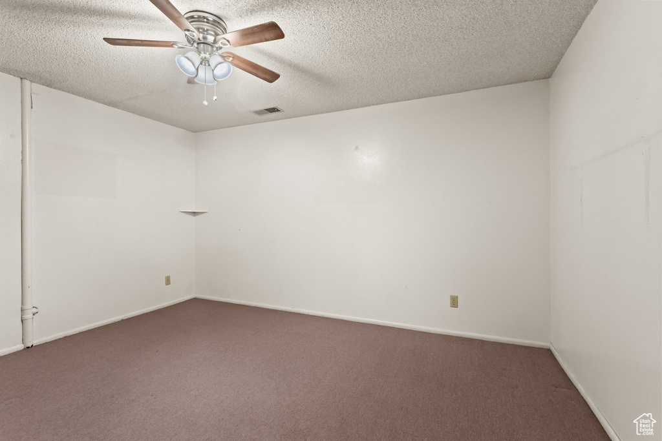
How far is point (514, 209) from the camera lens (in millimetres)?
2740

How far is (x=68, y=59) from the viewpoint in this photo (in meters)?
2.29

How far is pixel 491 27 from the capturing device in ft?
6.29

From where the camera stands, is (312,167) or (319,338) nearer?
(319,338)

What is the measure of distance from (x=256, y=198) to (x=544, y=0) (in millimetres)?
3204

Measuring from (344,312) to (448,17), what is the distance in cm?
279

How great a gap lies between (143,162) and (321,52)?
8.62 feet

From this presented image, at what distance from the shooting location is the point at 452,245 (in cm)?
295

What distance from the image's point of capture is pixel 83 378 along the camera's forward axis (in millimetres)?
2141

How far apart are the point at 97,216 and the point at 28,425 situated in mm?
2064

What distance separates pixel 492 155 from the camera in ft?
9.26

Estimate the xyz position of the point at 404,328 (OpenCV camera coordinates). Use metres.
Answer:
(0.74, 1.09, 3.12)

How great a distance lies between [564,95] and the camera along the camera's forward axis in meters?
2.26

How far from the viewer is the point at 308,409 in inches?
71.0

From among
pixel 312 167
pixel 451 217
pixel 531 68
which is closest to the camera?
pixel 531 68

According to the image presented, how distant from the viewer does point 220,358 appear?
2438 millimetres

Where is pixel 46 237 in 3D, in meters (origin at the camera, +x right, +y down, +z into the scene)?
(-2.58, 0.15, 2.79)

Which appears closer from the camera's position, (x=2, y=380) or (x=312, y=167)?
(x=2, y=380)

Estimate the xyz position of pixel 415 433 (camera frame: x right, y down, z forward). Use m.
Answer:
(0.44, 1.10, 1.59)

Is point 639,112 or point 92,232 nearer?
point 639,112

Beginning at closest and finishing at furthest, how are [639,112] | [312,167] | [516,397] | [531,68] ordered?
[639,112] < [516,397] < [531,68] < [312,167]

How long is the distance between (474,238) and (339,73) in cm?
191

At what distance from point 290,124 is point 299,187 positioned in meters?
0.78
